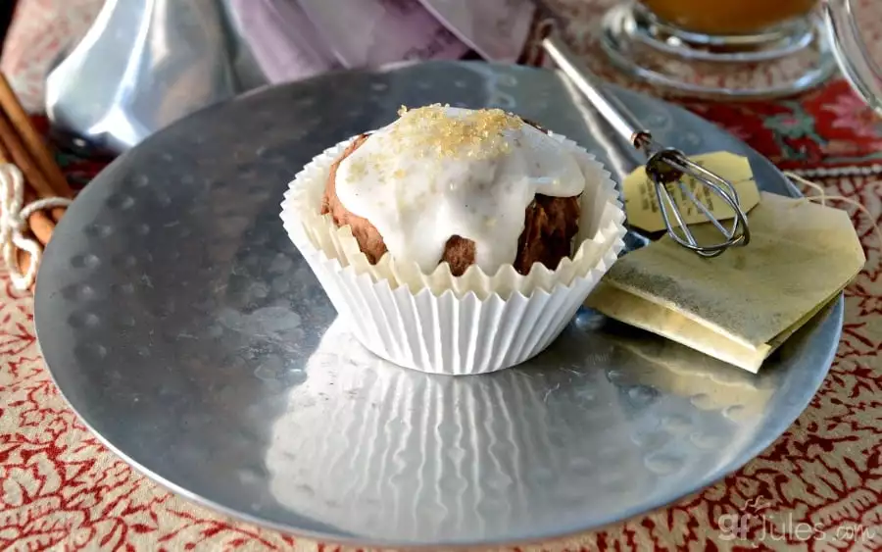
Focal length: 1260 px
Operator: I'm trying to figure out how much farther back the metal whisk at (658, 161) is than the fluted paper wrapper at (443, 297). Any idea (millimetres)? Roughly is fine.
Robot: Approx. 50 millimetres
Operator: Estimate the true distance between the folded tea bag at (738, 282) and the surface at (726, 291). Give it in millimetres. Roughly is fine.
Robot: Approx. 4 millimetres
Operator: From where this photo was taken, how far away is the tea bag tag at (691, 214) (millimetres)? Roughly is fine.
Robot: Approx. 287 millimetres
